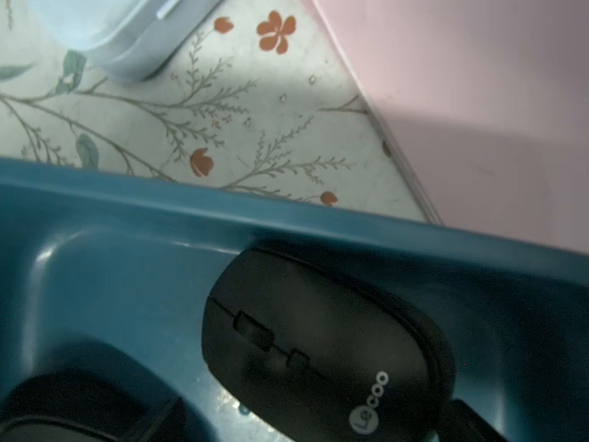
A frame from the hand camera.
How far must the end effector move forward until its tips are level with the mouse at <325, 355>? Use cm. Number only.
1.0
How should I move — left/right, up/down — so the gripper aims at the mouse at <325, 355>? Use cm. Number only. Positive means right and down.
[0.3, -1.5]
